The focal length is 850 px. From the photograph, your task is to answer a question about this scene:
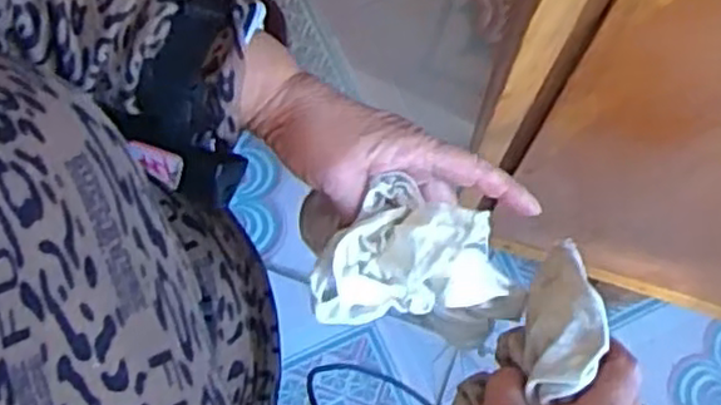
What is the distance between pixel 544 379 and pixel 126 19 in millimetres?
261

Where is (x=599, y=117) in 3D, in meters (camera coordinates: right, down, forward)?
(0.121, -0.043, 0.426)

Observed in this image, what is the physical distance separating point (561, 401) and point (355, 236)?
0.127m

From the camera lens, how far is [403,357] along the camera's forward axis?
0.839 metres

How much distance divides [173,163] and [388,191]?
0.124 metres

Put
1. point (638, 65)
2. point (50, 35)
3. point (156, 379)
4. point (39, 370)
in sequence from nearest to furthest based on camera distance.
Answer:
1. point (39, 370)
2. point (156, 379)
3. point (638, 65)
4. point (50, 35)

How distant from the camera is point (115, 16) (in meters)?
0.402

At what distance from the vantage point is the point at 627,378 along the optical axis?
0.410 meters

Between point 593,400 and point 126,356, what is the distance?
0.217 meters

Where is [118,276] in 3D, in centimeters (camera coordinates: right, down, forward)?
(-9.2, 2.8, 32.5)

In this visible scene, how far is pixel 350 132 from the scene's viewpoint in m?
0.407

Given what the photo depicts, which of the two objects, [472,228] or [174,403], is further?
[472,228]

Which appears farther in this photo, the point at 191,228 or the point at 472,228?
the point at 191,228

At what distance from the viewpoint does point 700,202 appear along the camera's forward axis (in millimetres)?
504

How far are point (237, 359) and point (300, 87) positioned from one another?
146 mm

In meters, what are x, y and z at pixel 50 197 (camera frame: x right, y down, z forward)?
(-0.113, -0.002, 0.313)

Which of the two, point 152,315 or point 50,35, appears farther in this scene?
point 50,35

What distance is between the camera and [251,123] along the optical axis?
0.422 metres

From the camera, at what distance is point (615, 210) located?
22.22 inches

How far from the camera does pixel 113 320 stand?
0.317m

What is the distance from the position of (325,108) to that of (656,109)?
0.159 meters

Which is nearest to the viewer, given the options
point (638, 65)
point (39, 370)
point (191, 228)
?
point (39, 370)

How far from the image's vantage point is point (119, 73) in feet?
1.352
